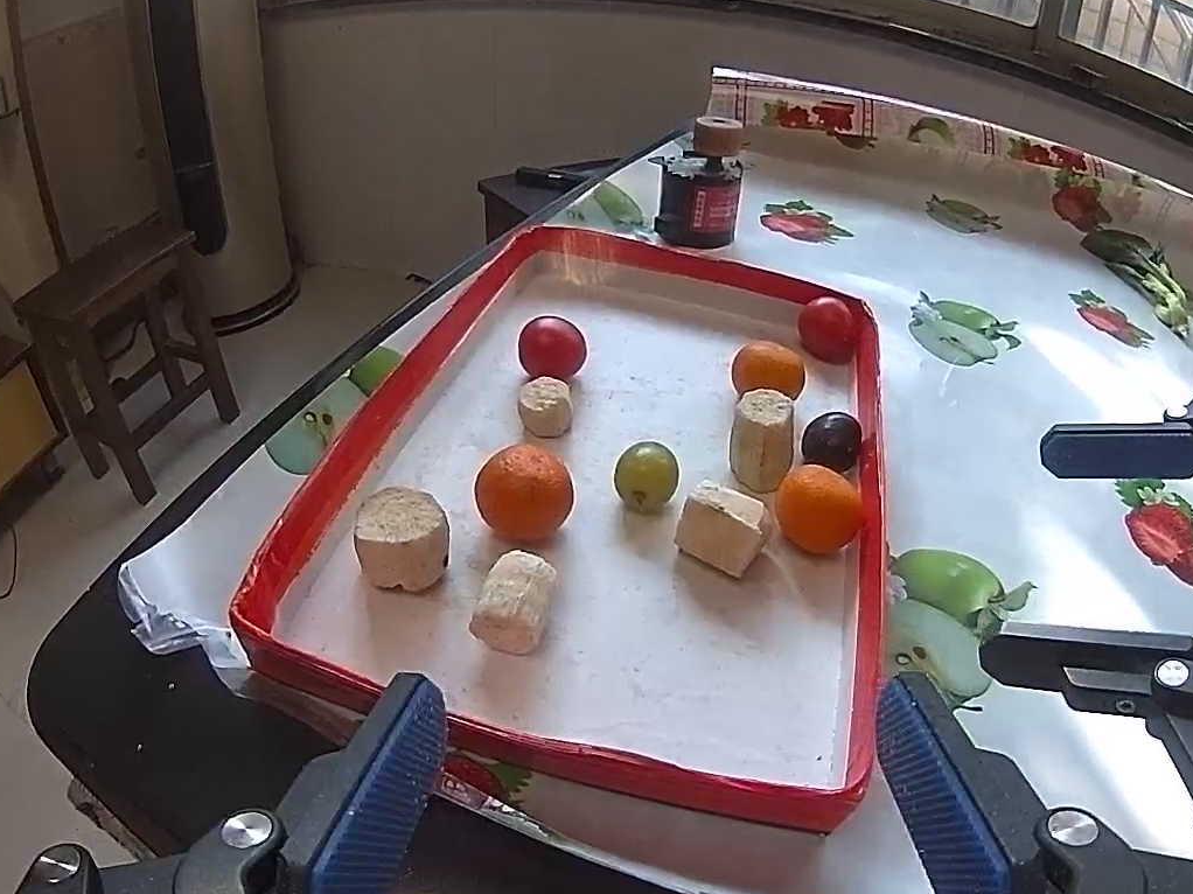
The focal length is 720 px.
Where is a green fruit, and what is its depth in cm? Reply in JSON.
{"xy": [646, 475], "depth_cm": 27.9}
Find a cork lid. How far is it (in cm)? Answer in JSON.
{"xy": [718, 135], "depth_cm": 44.8}
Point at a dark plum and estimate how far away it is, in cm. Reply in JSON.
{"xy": [830, 442], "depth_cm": 31.1}
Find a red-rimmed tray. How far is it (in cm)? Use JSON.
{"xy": [865, 568], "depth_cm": 25.9}
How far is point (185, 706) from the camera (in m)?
0.203
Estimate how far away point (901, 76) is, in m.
1.239
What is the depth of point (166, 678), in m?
0.209
